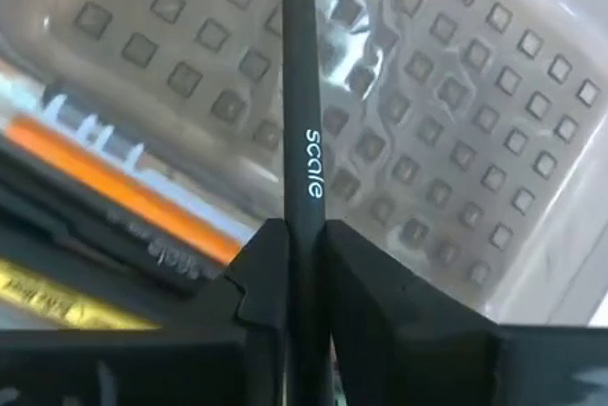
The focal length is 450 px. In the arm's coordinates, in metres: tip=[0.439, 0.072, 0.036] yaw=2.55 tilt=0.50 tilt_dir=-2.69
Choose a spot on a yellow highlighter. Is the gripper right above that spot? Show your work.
Yellow highlighter: pixel (10, 274)
Spot straight below the gripper: (252, 223)
Error right in the picture ≈ -0.073 m
Error up in the picture ≈ -0.013 m
Picture right, in the arm's axes = (cos(yaw), sin(yaw)) = (cos(2.55), sin(2.55)) = (-0.830, 0.558)
Picture up, in the arm's axes = (-sin(yaw), cos(yaw)) = (-0.558, -0.830)
Move = error right · picture right + error up · picture up = -0.073 · (-0.830, 0.558) + (-0.013) · (-0.558, -0.830) = (0.068, -0.030) m
Target = tip + move = (0.439, 0.072) + (0.068, -0.030) = (0.507, 0.042) m
Distance to move = √(0.068² + (-0.030)²) = 0.074 m
Lined up (within 0.02 m)? 0.074 ≥ 0.02, so no
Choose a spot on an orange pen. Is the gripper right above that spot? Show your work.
Orange pen: pixel (126, 191)
Spot straight below the gripper: (252, 223)
Error right in the picture ≈ -0.041 m
Error up in the picture ≈ 0.011 m
Picture right, in the arm's axes = (cos(yaw), sin(yaw)) = (cos(2.55), sin(2.55)) = (-0.830, 0.558)
Picture up, in the arm's axes = (-sin(yaw), cos(yaw)) = (-0.558, -0.830)
Move = error right · picture right + error up · picture up = -0.041 · (-0.830, 0.558) + 0.011 · (-0.558, -0.830) = (0.028, -0.032) m
Target = tip + move = (0.439, 0.072) + (0.028, -0.032) = (0.467, 0.040) m
Distance to move = √(0.028² + (-0.032)²) = 0.043 m
Lined up (within 0.02 m)? 0.043 ≥ 0.02, so no
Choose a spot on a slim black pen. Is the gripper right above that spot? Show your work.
Slim black pen: pixel (298, 116)
Spot straight below the gripper: (252, 223)
Error right in the picture ≈ -0.002 m
Error up in the picture ≈ 0.029 m
Picture right, in the arm's axes = (cos(yaw), sin(yaw)) = (cos(2.55), sin(2.55)) = (-0.830, 0.558)
Picture up, in the arm's axes = (-sin(yaw), cos(yaw)) = (-0.558, -0.830)
Move = error right · picture right + error up · picture up = -0.002 · (-0.830, 0.558) + 0.029 · (-0.558, -0.830) = (-0.015, -0.025) m
Target = tip + move = (0.439, 0.072) + (-0.015, -0.025) = (0.424, 0.047) m
Distance to move = √((-0.015)² + (-0.025)²) = 0.029 m
Lined up (within 0.02 m)? 0.029 ≥ 0.02, so no
